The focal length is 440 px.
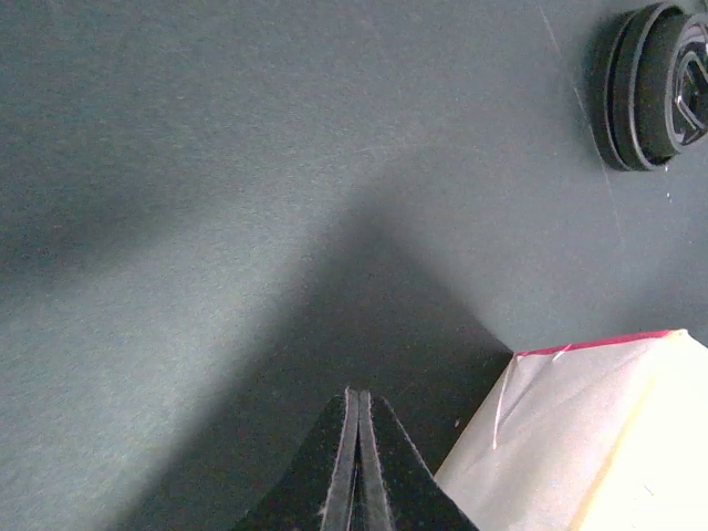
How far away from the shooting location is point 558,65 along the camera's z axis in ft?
0.696

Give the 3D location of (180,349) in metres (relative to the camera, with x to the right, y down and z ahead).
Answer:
(-0.053, 0.025, 0.132)

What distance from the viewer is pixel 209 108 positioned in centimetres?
12.5

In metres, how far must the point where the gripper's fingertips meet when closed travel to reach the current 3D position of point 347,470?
0.032

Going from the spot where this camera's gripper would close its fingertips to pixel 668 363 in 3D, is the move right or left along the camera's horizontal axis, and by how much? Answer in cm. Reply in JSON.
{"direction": "right", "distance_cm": 9.0}

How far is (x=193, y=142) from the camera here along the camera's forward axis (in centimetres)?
12.4

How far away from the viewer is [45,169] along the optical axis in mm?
106

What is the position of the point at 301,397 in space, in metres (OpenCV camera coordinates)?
(-0.020, 0.048, 0.160)

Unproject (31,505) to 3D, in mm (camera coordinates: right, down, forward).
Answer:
(-88, 64, 116)

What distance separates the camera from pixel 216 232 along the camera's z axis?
5.19 inches

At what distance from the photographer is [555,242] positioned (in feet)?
0.782

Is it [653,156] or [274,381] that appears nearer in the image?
[274,381]

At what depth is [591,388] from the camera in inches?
5.49

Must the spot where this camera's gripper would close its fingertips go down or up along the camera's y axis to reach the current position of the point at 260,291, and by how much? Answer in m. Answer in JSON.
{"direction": "up", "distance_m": 0.025}

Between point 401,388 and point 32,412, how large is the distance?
0.130 m

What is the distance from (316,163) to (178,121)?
45 millimetres

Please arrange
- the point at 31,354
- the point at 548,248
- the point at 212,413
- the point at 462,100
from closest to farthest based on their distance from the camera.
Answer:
the point at 31,354 < the point at 212,413 < the point at 462,100 < the point at 548,248

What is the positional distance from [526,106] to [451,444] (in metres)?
0.168

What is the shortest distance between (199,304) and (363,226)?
2.54 inches

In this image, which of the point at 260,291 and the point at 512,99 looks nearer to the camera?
the point at 260,291

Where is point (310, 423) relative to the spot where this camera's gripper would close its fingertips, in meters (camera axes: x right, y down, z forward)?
(-0.018, 0.026, 0.069)

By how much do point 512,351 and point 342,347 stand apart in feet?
0.365

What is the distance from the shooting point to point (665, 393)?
12.1 centimetres

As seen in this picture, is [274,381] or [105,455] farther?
[274,381]

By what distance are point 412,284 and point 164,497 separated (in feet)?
0.381

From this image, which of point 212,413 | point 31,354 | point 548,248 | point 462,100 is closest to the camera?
point 31,354

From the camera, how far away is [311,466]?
0.063 metres
